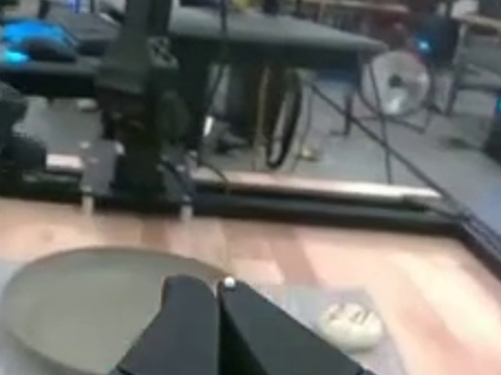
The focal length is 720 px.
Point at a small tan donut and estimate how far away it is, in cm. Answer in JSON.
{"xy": [347, 325], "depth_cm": 55.1}
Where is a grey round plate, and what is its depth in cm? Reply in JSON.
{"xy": [82, 298], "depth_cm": 57.2}
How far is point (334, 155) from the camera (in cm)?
397.0
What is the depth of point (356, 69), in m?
1.400
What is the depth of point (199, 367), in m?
0.076
